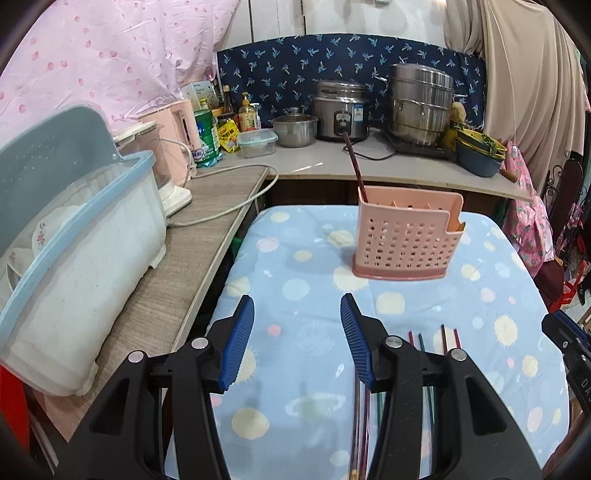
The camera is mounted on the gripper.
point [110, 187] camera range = 20.1cm
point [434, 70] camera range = 52.8cm
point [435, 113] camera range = 62.6cm
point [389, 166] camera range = 68.0cm
